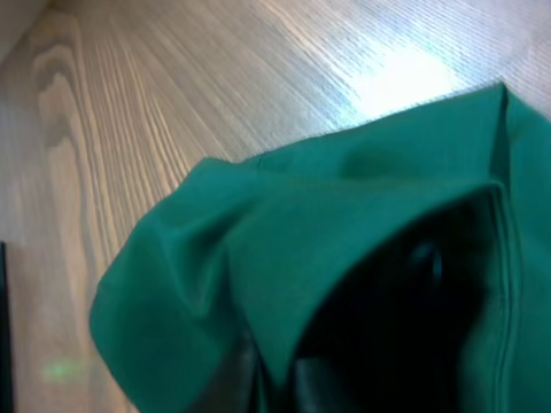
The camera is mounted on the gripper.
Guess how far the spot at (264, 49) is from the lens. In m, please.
~0.289 m
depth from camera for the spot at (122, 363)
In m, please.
~0.161 m
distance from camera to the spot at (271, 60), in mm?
~281 mm
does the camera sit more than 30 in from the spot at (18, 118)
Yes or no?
no
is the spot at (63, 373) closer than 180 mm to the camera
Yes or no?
no
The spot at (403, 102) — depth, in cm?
~21.2 cm
